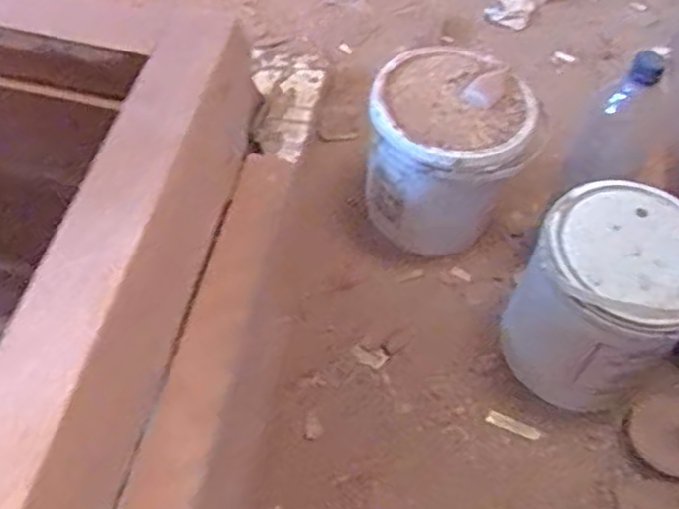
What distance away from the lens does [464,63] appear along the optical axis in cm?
94.7

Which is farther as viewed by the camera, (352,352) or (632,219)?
(352,352)

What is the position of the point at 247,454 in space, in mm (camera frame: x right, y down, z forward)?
(-98, 213, 823)

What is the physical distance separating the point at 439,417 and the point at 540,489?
134 mm

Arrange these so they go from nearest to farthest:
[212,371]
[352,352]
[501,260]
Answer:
[212,371]
[352,352]
[501,260]

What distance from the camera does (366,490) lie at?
821 mm

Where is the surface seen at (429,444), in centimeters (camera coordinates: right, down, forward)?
(10.1, 21.3, 86.4)

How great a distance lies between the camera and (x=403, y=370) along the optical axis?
0.915m

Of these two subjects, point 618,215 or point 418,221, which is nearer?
point 618,215

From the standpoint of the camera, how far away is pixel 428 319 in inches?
37.53

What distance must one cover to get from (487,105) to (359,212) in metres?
0.261

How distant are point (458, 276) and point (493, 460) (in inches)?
9.66

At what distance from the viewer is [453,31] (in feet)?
4.625

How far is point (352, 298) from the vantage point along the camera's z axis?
98.2 cm

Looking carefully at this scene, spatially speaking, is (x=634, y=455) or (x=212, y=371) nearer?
(x=212, y=371)

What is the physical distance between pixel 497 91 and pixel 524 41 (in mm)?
485

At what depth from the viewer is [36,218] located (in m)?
0.584

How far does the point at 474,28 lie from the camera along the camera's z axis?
1.385 meters

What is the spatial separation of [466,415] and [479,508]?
10.8 centimetres

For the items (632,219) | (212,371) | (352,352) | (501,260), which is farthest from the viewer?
(501,260)

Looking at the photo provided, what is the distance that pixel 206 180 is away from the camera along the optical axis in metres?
0.465

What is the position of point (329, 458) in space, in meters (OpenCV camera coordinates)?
(-0.011, 0.220, 0.834)

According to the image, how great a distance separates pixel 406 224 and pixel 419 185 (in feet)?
0.332
